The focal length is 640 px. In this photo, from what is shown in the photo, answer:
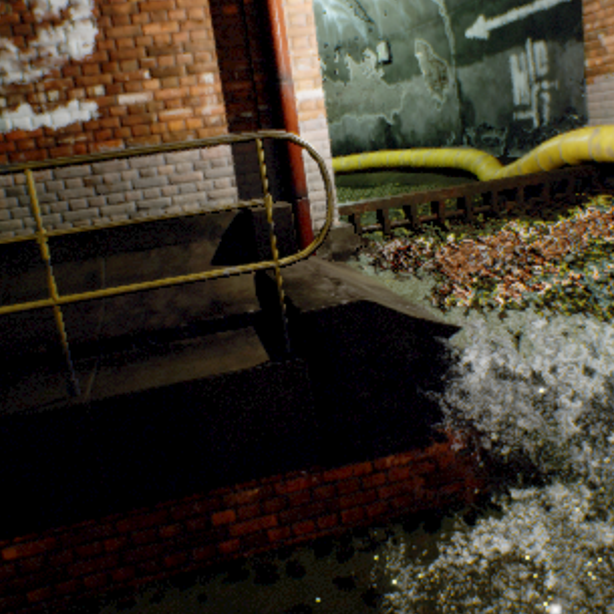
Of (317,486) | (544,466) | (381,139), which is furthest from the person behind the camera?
(381,139)

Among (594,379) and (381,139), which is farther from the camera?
(381,139)

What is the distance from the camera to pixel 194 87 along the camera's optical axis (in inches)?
217

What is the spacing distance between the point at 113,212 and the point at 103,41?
1.44 metres

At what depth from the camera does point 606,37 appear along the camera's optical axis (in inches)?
257

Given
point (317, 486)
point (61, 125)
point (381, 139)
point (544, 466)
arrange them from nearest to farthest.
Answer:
point (317, 486), point (544, 466), point (61, 125), point (381, 139)

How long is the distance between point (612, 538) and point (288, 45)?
15.6ft

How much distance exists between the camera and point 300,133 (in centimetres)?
570

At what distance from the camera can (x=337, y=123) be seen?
14792 millimetres

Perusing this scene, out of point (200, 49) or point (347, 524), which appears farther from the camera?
point (200, 49)

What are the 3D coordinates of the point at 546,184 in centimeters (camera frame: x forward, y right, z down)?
(673, 254, -133)

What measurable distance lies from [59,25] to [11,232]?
1.78 metres

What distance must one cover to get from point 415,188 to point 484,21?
3279 millimetres

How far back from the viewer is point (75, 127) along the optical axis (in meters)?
5.38

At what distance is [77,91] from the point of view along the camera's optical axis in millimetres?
5316

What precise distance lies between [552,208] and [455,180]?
11.8 feet

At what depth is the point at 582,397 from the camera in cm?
463

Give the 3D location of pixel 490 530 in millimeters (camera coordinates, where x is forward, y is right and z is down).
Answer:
(4474, 1237, 1480)

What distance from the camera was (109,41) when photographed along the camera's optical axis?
5275 millimetres

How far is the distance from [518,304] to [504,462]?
1.06 m

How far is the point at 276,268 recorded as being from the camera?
12.4 ft

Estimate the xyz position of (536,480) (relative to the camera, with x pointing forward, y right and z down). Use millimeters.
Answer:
(4451, 1552, 1144)

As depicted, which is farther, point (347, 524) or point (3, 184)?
point (3, 184)
